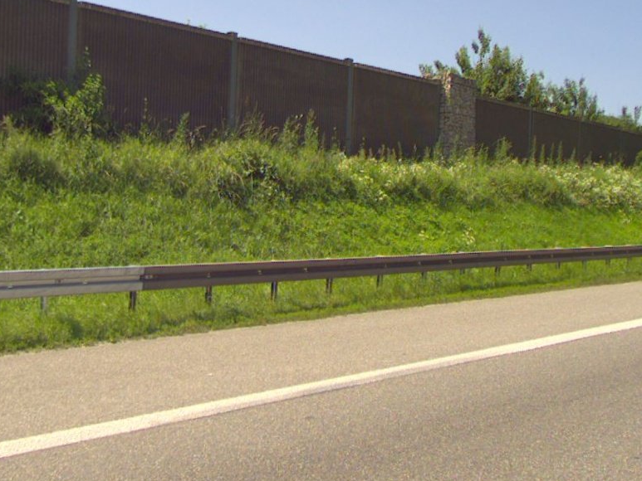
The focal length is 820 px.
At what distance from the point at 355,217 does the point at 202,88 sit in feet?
15.7

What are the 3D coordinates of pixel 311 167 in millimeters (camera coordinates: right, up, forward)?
(-275, 1657, 19823)

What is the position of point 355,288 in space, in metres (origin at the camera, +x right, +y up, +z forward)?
(0.51, -0.74, 13.57)

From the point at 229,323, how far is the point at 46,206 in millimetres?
4838

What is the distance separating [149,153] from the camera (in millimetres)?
16518

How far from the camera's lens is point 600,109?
147 ft

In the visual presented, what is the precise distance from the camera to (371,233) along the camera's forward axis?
64.3 ft

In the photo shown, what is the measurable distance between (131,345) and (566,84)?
40.8 m

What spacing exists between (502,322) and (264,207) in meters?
7.33

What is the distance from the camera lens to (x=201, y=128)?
19.9m

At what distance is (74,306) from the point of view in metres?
9.62

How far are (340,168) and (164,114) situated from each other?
4.59 metres

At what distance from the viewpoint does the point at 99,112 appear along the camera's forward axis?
16.6m

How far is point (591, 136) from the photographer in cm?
3894

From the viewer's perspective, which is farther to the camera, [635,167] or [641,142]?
[641,142]

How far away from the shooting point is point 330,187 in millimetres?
20217

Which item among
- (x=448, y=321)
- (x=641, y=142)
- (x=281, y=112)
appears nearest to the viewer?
(x=448, y=321)

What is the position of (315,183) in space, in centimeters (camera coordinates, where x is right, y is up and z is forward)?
(-17, 131, 1987)

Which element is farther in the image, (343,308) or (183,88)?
(183,88)

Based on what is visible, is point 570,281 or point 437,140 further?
point 437,140

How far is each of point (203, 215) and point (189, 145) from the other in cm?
264

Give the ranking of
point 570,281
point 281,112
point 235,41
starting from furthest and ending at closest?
point 281,112 > point 235,41 > point 570,281

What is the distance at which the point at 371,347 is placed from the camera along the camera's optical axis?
30.2 feet
